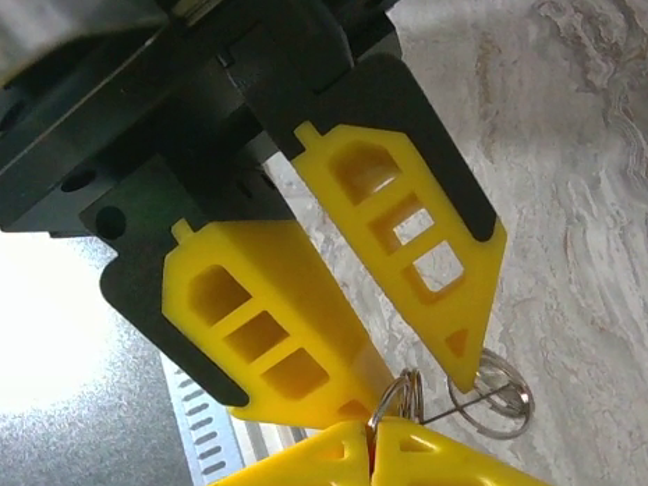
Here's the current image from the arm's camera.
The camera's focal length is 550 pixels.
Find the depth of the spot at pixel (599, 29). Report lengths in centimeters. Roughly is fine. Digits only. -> 42
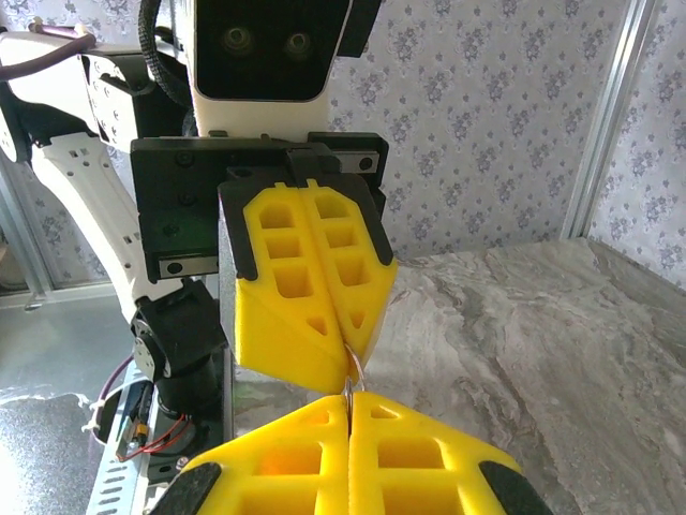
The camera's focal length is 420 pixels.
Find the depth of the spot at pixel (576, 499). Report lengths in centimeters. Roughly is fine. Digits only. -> 38
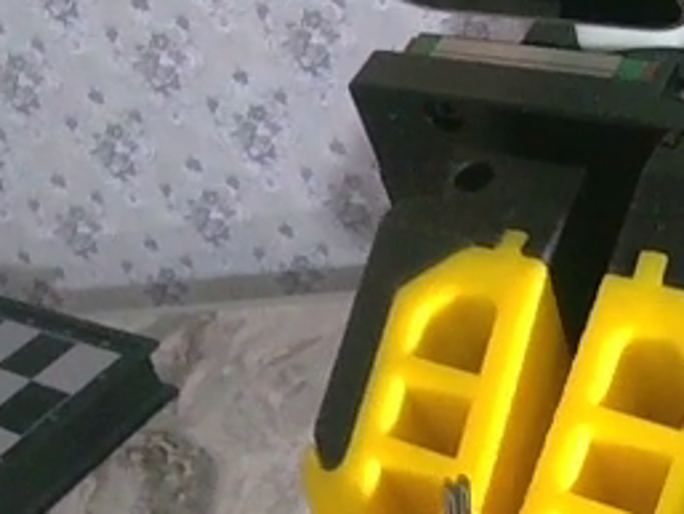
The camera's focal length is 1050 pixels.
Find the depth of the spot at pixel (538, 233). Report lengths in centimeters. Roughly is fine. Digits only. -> 14
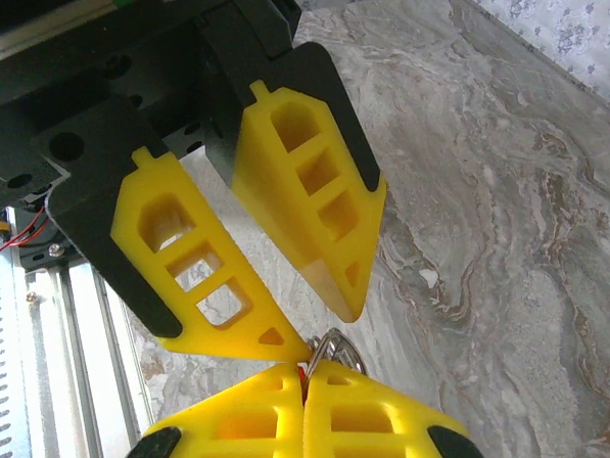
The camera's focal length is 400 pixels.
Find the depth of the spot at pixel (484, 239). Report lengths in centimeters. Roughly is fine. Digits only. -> 45
